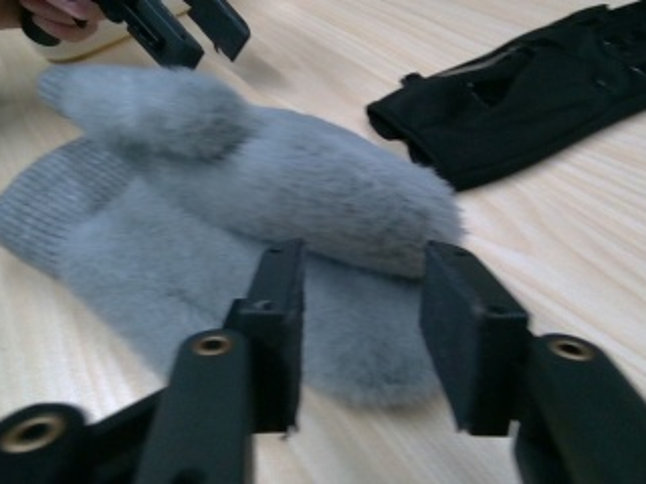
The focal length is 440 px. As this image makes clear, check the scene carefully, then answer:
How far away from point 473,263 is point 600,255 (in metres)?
0.135

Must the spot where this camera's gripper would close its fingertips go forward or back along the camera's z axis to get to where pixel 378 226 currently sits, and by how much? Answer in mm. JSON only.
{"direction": "forward", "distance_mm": 37}

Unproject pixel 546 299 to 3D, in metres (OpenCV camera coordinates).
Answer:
(0.092, 0.024, 0.181)

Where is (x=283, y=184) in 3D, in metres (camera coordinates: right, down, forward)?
(-0.014, -0.020, 0.156)

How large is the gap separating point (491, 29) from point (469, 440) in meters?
0.285

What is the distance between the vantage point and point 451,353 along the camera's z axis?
3.32 inches

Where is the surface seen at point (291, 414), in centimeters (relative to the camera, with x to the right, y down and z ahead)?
(-0.5, 3.0, 7.6)

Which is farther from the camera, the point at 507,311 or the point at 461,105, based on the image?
the point at 461,105

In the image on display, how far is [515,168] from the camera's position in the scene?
222 mm

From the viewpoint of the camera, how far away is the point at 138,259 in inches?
7.29

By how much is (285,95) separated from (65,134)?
0.523 ft

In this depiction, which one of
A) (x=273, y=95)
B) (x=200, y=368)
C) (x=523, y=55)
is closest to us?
(x=200, y=368)

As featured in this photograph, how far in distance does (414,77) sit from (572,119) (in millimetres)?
101

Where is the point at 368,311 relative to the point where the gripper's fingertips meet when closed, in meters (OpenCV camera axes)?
(0.009, 0.020, 0.054)

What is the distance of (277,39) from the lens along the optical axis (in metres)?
0.349

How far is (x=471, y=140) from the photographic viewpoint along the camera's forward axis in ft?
0.728

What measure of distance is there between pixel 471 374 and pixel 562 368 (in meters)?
0.015

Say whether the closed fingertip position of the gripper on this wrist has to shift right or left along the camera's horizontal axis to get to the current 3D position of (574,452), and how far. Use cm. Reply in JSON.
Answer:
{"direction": "right", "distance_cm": 2.3}

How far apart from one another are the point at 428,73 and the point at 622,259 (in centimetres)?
16.7

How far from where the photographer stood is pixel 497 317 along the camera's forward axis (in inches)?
2.82

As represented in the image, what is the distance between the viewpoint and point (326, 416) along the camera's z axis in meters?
0.163

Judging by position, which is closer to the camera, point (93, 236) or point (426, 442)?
point (426, 442)

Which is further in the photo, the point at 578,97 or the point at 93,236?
the point at 578,97

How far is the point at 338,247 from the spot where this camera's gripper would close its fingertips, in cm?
4.9

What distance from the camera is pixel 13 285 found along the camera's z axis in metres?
0.226

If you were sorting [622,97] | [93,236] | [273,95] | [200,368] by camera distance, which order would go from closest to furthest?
[200,368] → [93,236] → [622,97] → [273,95]

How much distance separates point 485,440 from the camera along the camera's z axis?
152 mm
